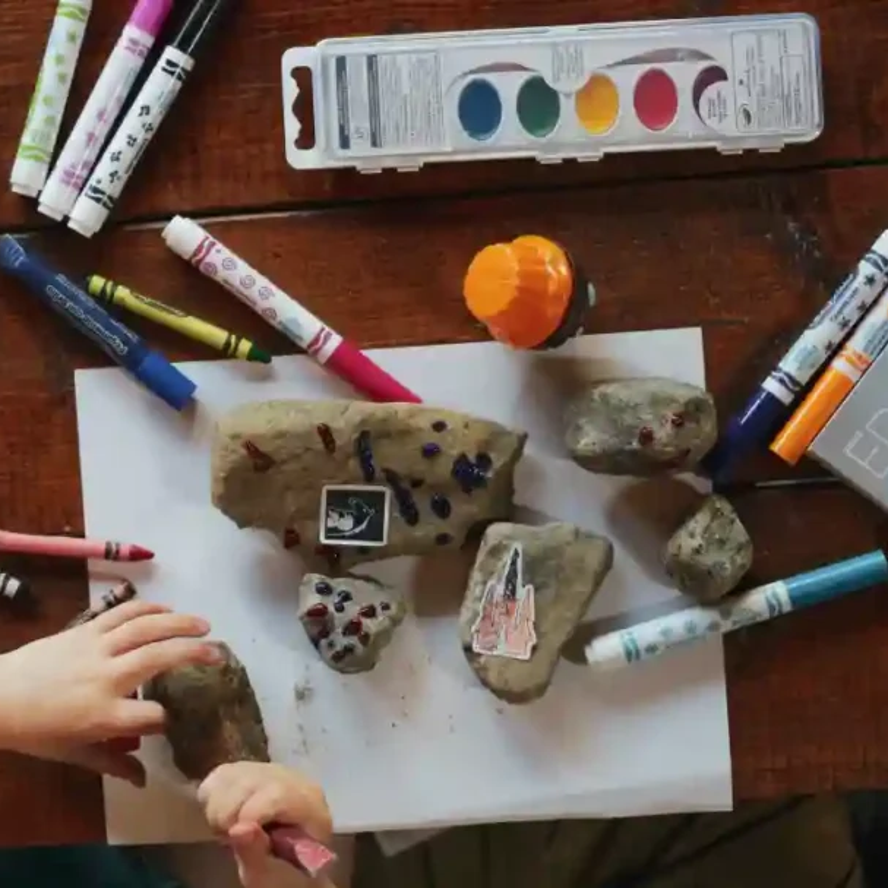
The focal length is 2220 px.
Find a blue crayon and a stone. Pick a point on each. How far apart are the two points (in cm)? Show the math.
Blue crayon: pixel (94, 322), depth ≈ 95.9 cm
Stone: pixel (363, 452), depth ≈ 94.1 cm
Offset in the image plane ≈ 12.8 cm
Depth offset = 95.9 - 94.1 = 1.8 cm
Total distance = √(offset in the image plane² + depth offset²) = √(12.8² + 1.8²) = 12.9 cm
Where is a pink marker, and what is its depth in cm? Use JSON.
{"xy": [283, 312], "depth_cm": 95.8}
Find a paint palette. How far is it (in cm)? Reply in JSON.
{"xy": [556, 91], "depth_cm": 94.9}
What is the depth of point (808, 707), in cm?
96.5
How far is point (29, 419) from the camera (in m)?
0.973
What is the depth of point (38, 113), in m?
0.963
